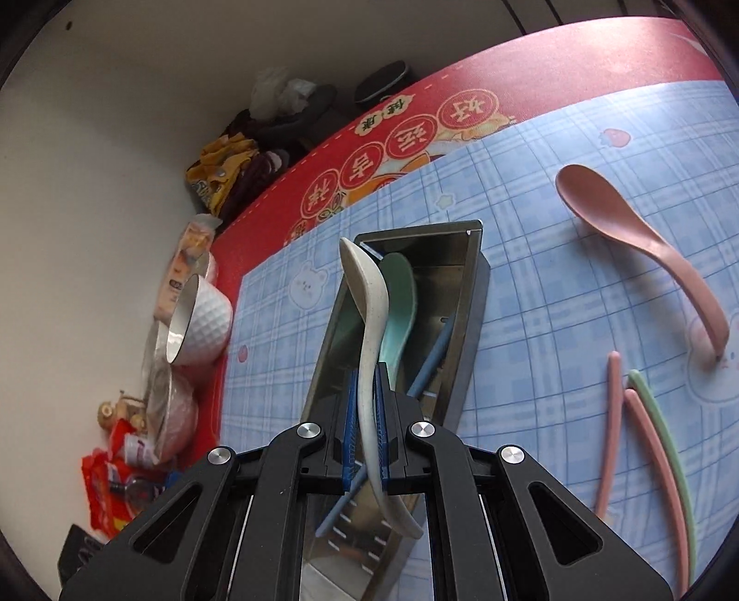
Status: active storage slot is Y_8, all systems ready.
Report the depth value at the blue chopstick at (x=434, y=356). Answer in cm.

About 17.1 cm

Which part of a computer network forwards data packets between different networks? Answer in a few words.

A router

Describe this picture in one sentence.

A black gripper holds a pale spoon over a grey box of utensils on a blue checked table covering, with a pink spoon and some pink and green sticks lying to the right.

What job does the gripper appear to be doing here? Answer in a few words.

Sorting spoons into a box

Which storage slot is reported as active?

The active storage slot is Y_8.

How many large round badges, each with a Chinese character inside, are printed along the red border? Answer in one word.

Four

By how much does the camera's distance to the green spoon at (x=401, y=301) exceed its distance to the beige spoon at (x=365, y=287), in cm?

About 5.9 cm

